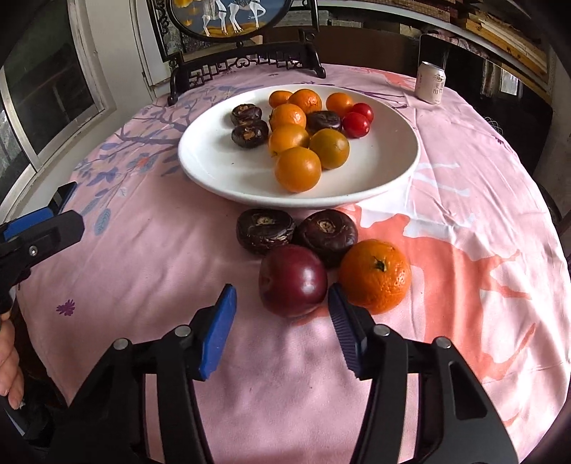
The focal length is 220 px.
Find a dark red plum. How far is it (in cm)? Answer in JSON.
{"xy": [293, 280], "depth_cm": 10.7}
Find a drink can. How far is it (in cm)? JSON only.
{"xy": [432, 87], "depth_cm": 29.8}
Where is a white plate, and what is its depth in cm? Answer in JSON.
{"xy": [221, 167], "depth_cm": 20.7}
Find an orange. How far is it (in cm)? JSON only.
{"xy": [375, 275], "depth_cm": 10.2}
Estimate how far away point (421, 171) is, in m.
0.192
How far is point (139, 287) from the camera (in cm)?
14.4
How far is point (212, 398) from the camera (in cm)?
9.7
